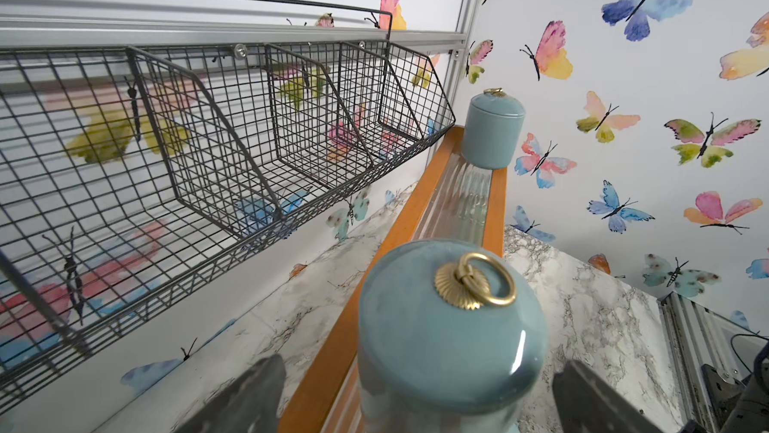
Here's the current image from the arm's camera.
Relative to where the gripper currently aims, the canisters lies 0.012 m to the right and 0.002 m up.
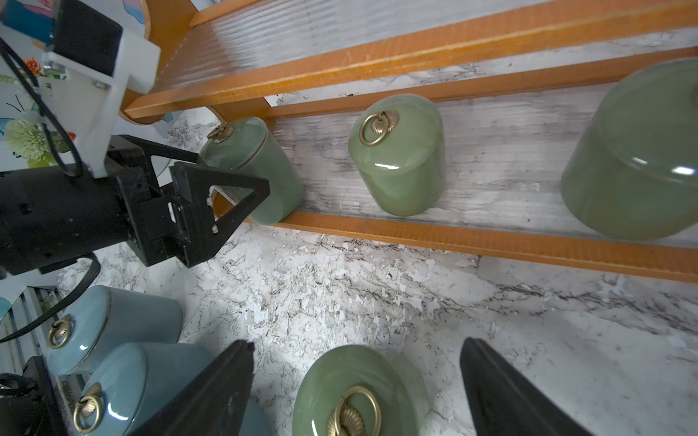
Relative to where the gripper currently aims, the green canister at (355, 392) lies 0.002 m to the right and 0.036 m down.
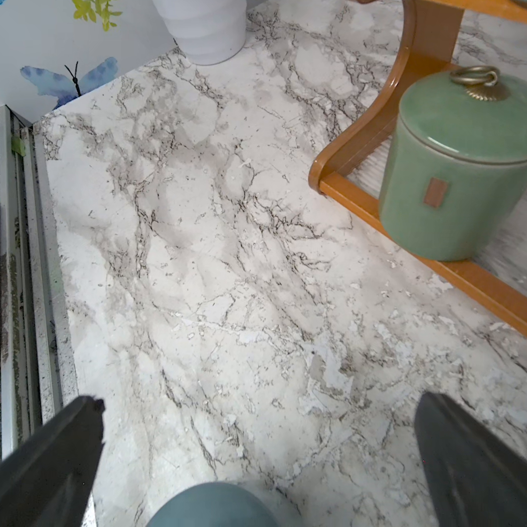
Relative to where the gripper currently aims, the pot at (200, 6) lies 0.062 m to the left and 0.127 m up.
